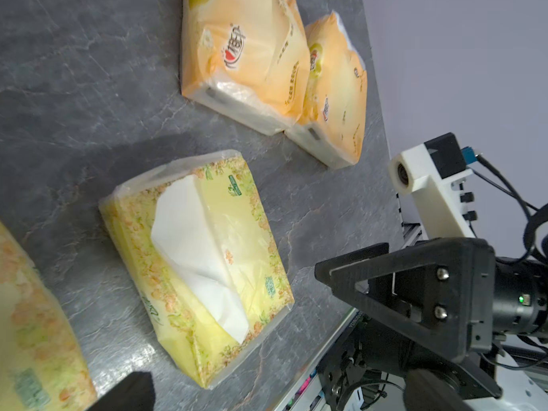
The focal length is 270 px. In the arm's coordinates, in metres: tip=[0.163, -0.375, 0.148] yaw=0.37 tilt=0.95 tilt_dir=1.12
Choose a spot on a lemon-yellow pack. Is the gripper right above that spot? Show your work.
Lemon-yellow pack: at (327, 131)
Where the gripper would land: (139, 329)
Offset right in the picture: about 0.154 m
Offset up in the picture: about 0.169 m
Picture right, in the arm's axes = (cos(yaw), sin(yaw)) = (cos(0.37), sin(0.37)) = (0.932, 0.362)
Picture up, in the arm's axes = (-sin(yaw), cos(yaw)) = (-0.362, 0.932)
Move = offset right * picture right + offset up * picture up = 0.154 * (0.932, 0.362) + 0.169 * (-0.362, 0.932) = (0.082, 0.213) m
Goal = tip + move = (0.163, -0.375) + (0.082, 0.213) = (0.245, -0.162) m
Length of the move = sqrt(0.082^2 + 0.213^2) = 0.228 m
Lined up (within 0.02 m)? 0.228 >= 0.02, so no
